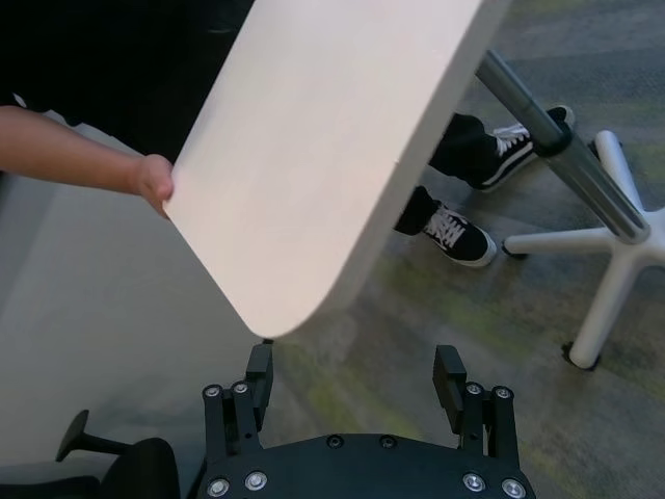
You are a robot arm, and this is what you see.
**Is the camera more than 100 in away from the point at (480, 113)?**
No.

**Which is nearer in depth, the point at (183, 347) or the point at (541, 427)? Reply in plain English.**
The closer one is the point at (541, 427).

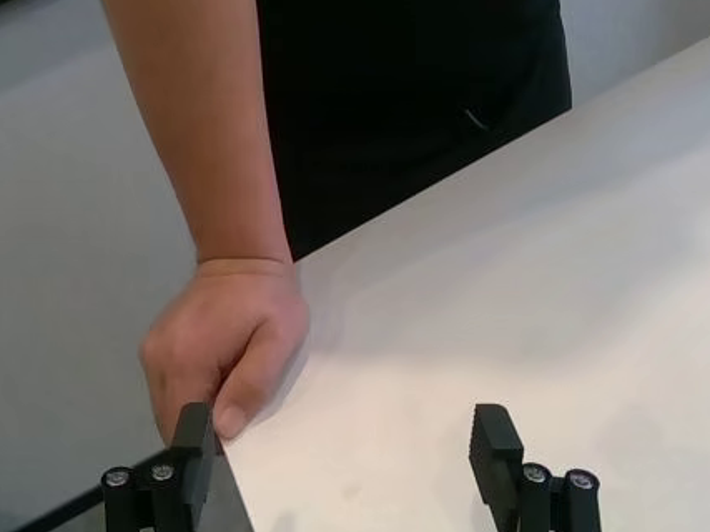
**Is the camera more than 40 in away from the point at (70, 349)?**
Yes.

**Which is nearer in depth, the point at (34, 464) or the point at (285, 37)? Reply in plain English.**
The closer one is the point at (285, 37).

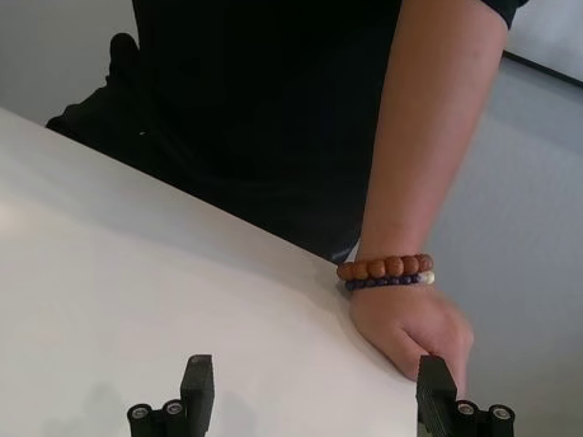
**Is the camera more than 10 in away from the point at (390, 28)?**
Yes.

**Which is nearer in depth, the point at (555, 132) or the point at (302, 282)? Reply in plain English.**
The closer one is the point at (302, 282).

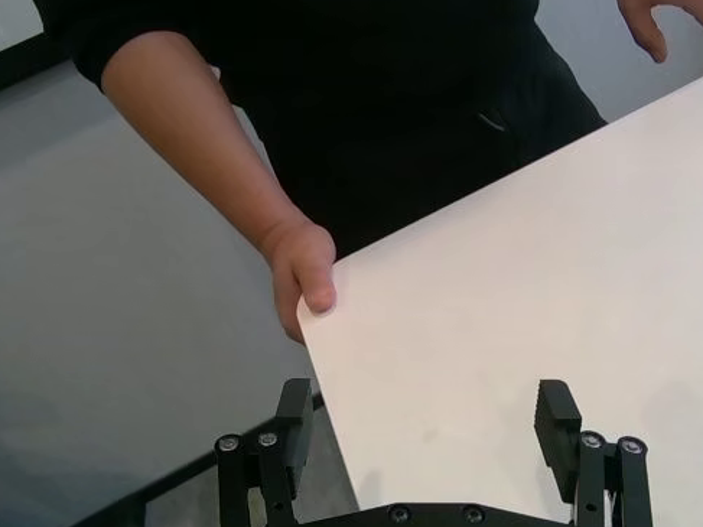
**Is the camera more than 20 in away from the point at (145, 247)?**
Yes.

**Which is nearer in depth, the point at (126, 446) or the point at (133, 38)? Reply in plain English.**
The closer one is the point at (133, 38).

